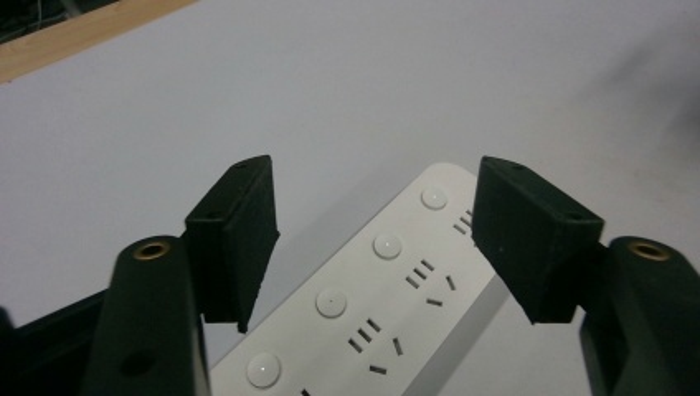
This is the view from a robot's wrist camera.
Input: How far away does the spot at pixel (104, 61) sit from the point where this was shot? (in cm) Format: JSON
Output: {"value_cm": 32.8}
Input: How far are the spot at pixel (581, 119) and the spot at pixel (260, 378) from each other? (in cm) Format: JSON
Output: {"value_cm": 30.1}
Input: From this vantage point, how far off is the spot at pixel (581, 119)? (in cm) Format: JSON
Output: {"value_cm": 29.0}
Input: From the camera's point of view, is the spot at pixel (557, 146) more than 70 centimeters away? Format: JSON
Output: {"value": false}
